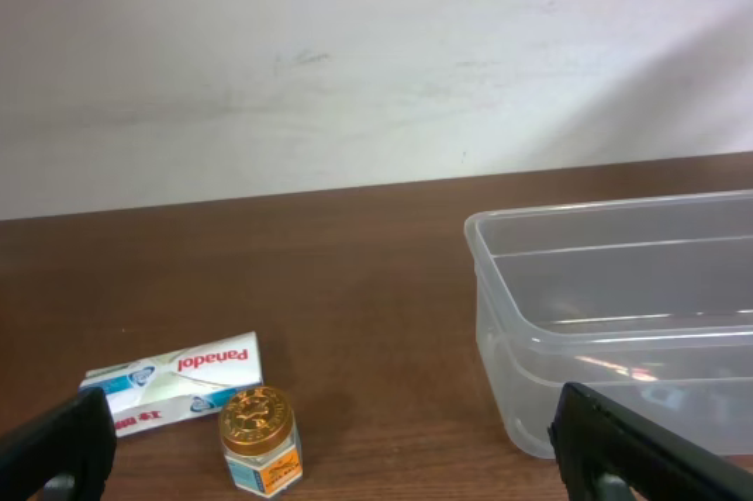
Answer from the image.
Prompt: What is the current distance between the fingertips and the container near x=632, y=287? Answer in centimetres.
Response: Estimated at 31.2 centimetres.

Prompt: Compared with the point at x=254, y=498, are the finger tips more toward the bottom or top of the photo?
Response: The finger tips are nearer the top of the photo than the point at x=254, y=498.

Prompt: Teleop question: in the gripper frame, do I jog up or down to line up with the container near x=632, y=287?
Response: Shift down.

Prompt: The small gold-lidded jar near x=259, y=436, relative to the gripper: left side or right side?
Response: left

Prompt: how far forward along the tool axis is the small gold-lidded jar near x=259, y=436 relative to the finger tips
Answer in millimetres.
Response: I'd say 97 millimetres.

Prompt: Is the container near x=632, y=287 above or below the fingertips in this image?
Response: In the image, the container near x=632, y=287 is above the fingertips.

